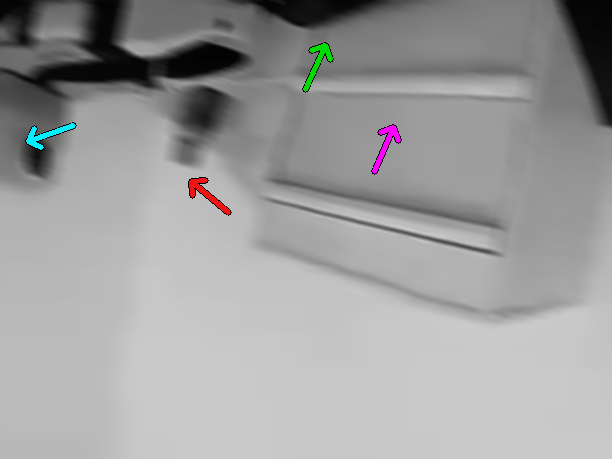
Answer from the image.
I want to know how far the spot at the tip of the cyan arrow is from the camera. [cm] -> 21.9 centimetres
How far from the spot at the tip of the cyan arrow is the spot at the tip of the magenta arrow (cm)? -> 20.5 centimetres
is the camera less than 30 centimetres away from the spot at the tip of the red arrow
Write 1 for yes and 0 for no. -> 0
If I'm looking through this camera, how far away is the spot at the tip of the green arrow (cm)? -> 22.5 centimetres
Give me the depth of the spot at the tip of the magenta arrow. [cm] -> 18.6 centimetres
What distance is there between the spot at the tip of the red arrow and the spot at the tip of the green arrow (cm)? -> 51.8 centimetres
